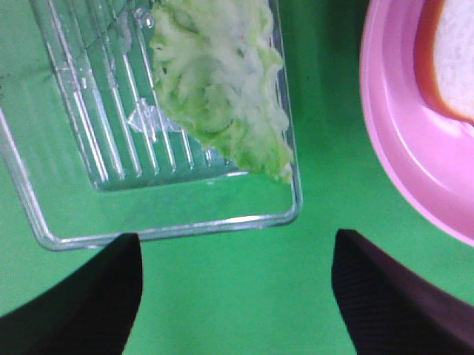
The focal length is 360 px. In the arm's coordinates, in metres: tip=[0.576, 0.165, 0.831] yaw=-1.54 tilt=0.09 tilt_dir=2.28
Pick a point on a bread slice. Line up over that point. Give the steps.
Bread slice: at (445, 33)
Spot straight below the gripper: (244, 152)
Offset right in the picture ~ 0.086 m
Offset up in the picture ~ 0.066 m
Picture right, in the arm's axes = (cos(yaw), sin(yaw)) = (cos(-1.54), sin(-1.54)) = (0.031, -1.000)
Picture up, in the arm's axes = (-sin(yaw), cos(yaw)) = (1.000, 0.031)
Move = offset right * picture right + offset up * picture up = 0.086 * (0.031, -1.000) + 0.066 * (1.000, 0.031) = (0.069, -0.084) m
New position = tip + move = (0.576, 0.165) + (0.069, -0.084) = (0.645, 0.081) m
Distance to move = sqrt(0.069**2 + (-0.084)**2) = 0.109 m
Lined up already (within 0.02 m)? 0.109 >= 0.02, so no
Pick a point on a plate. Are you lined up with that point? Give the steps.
Plate: at (424, 148)
Spot straight below the gripper: (244, 152)
Offset right in the picture ~ 0.093 m
Offset up in the picture ~ 0.009 m
Picture right, in the arm's axes = (cos(yaw), sin(yaw)) = (cos(-1.54), sin(-1.54)) = (0.031, -1.000)
Picture up, in the arm's axes = (-sin(yaw), cos(yaw)) = (1.000, 0.031)
Move = offset right * picture right + offset up * picture up = 0.093 * (0.031, -1.000) + 0.009 * (1.000, 0.031) = (0.012, -0.093) m
New position = tip + move = (0.576, 0.165) + (0.012, -0.093) = (0.588, 0.072) m
Distance to move = sqrt(0.012**2 + (-0.093)**2) = 0.094 m
Lined up (within 0.02 m)? 0.094 >= 0.02, so no
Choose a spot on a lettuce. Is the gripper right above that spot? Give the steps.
Lettuce: at (218, 66)
Spot straight below the gripper: (244, 152)
Offset right in the picture ~ -0.016 m
Offset up in the picture ~ 0.046 m
Picture right, in the arm's axes = (cos(yaw), sin(yaw)) = (cos(-1.54), sin(-1.54)) = (0.031, -1.000)
Picture up, in the arm's axes = (-sin(yaw), cos(yaw)) = (1.000, 0.031)
Move = offset right * picture right + offset up * picture up = -0.016 * (0.031, -1.000) + 0.046 * (1.000, 0.031) = (0.046, 0.017) m
New position = tip + move = (0.576, 0.165) + (0.046, 0.017) = (0.622, 0.182) m
Distance to move = sqrt(0.046**2 + 0.017**2) = 0.049 m
Lined up (within 0.02 m)? 0.049 >= 0.02, so no
